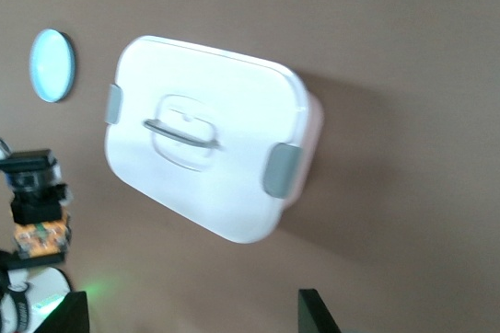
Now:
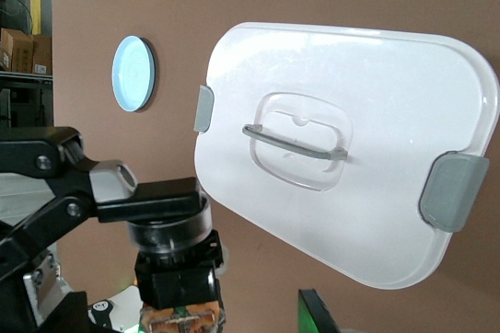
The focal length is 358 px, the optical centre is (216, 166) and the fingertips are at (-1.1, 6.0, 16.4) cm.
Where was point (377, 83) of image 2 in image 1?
[236, 92]
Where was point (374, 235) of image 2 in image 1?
[234, 203]
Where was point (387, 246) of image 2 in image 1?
[242, 210]
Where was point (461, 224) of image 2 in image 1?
[290, 193]
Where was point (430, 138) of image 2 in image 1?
[267, 133]
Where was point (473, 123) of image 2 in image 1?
[292, 124]
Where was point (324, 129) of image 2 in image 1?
[205, 125]
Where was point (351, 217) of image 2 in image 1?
[220, 191]
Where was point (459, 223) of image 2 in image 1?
[287, 192]
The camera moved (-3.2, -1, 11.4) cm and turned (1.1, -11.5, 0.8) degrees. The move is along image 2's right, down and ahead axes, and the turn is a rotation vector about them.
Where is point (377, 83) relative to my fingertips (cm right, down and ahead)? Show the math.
In image 1: (236, 92)
Lens distortion: small
With the camera's turn undone = (236, 92) rotated by (-1.1, 11.5, -0.8) degrees = (309, 96)
Shift in x = 309 - 377 = -68 px
Pixels from centre = 309 - 216 = 93 px
Depth = (focal length · move right - pixels from centre · move ahead) / shift = (358 · (-3.2) - 93 · 11.4) / (-68) = (-1145.6 - 1060.2) / (-68) = -2205.8 / (-68) = 32.4 cm
Right of the camera ≈ 14.7 cm
Down from the camera ≈ -7.7 cm
Offset = (right, down, depth) - fingertips = (14.7, -7.7, 32.4) - (-1.1, 6.0, 16.4) = (15.8, -13.7, 16.0) cm
Between the fingers? no
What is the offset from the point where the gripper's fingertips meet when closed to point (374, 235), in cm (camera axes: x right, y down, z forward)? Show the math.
In image 1: (234, 203)
Lens distortion: small
With the camera's turn undone = (234, 203) rotated by (-1.1, 11.5, -0.8) degrees = (308, 210)
Shift in x = 308 - 374 = -66 px
Pixels from centre = 308 - 216 = 92 px
Depth = (focal length · move right - pixels from centre · move ahead) / shift = (358 · (-3.2) - 92 · 11.4) / (-66) = (-1145.6 - 1048.8) / (-66) = -2194.4 / (-66) = 33.2 cm
Right of the camera = (x - centre x) · depth / focal length = (374 - 216) · 33.2 / 358 = 14.7 cm
Down from the camera = (y - centre y) · depth / focal length = (235 - 166) · 33.2 / 358 = 6.4 cm
Offset = (right, down, depth) - fingertips = (14.7, 6.4, 33.2) - (-1.1, 6.0, 16.4) = (15.8, 0.4, 16.8) cm
Between the fingers? no
